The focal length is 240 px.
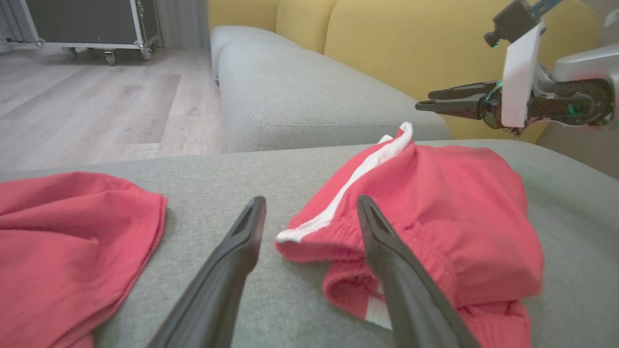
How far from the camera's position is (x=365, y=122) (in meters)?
0.528

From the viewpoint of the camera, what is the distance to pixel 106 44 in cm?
170.7

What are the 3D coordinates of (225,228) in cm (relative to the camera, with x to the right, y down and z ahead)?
(-6.1, 3.2, 17.1)

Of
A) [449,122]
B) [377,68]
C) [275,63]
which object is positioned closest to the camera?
[449,122]

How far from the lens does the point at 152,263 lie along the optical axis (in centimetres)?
14.2

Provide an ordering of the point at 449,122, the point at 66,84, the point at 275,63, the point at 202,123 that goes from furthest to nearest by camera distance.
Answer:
1. the point at 66,84
2. the point at 202,123
3. the point at 275,63
4. the point at 449,122

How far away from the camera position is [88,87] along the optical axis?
1364 millimetres

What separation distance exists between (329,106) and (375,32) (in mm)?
677

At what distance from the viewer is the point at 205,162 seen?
0.254m

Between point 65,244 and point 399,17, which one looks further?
point 399,17

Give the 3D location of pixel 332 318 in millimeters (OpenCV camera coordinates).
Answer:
(13, 74, 129)

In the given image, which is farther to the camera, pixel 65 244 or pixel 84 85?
pixel 84 85

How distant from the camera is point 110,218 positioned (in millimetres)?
146

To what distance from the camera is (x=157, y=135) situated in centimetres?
101.6

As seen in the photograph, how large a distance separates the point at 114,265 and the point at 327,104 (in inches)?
19.04

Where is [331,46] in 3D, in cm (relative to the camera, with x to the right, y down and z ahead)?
(12.4, -77.7, 131.0)

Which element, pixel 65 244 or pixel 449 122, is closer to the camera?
pixel 65 244

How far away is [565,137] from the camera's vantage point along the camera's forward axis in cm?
67.5

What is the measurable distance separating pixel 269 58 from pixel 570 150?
3.312 ft

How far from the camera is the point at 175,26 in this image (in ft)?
8.520

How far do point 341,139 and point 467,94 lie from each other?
0.242m

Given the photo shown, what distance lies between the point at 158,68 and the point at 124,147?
134.9cm

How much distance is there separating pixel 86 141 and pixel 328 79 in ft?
3.219
